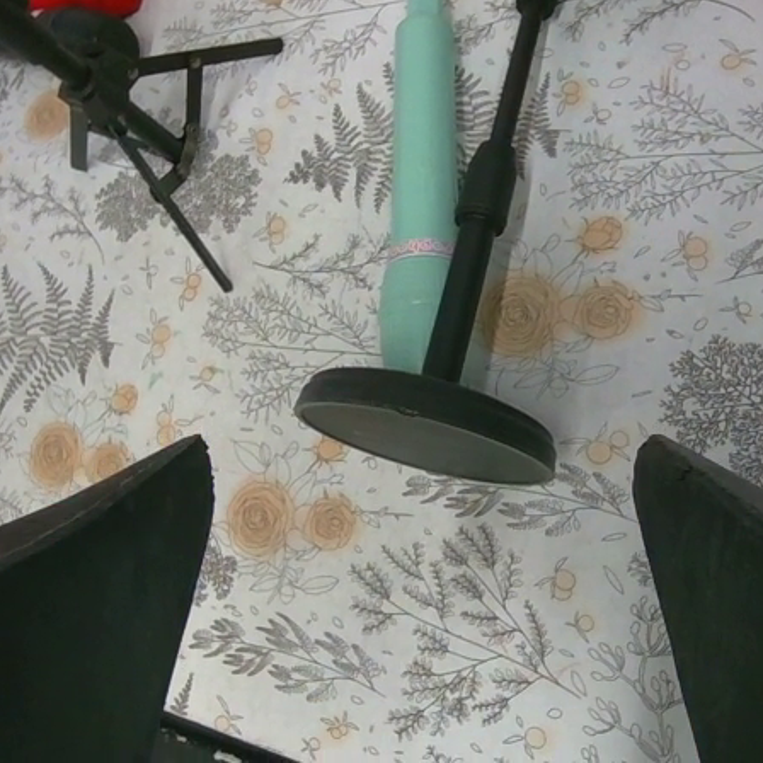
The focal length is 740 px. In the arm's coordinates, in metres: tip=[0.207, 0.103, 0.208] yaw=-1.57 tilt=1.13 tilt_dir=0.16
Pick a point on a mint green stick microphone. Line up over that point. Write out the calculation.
Mint green stick microphone: pixel (426, 176)
Where the gripper would land: (572, 497)
Error right in the image ~ -0.058 m
Error up in the image ~ 0.156 m
Image right, in the arm's axes = (cos(yaw), sin(yaw)) = (cos(-1.57), sin(-1.57)) = (0.001, -1.000)
Image up, in the arm's axes = (-sin(yaw), cos(yaw)) = (1.000, 0.001)
Move = error right * image right + error up * image up = -0.058 * (0.001, -1.000) + 0.156 * (1.000, 0.001) = (0.156, 0.058) m
New position = tip + move = (0.207, 0.103) + (0.156, 0.058) = (0.363, 0.161) m
Length of the move = sqrt(0.156**2 + 0.058**2) = 0.166 m
Lined up to begin with (within 0.02 m)? 0.166 >= 0.02, so no
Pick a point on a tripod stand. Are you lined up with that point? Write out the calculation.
Tripod stand: pixel (96, 65)
Where the gripper would land: (572, 497)
Error right in the image ~ -0.209 m
Error up in the image ~ 0.212 m
Image right, in the arm's axes = (cos(yaw), sin(yaw)) = (cos(-1.57), sin(-1.57)) = (0.001, -1.000)
Image up, in the arm's axes = (-sin(yaw), cos(yaw)) = (1.000, 0.001)
Move = error right * image right + error up * image up = -0.209 * (0.001, -1.000) + 0.212 * (1.000, 0.001) = (0.212, 0.209) m
New position = tip + move = (0.207, 0.103) + (0.212, 0.209) = (0.419, 0.312) m
Length of the move = sqrt(0.212**2 + 0.209**2) = 0.298 m
Lined up (within 0.02 m)? 0.298 >= 0.02, so no
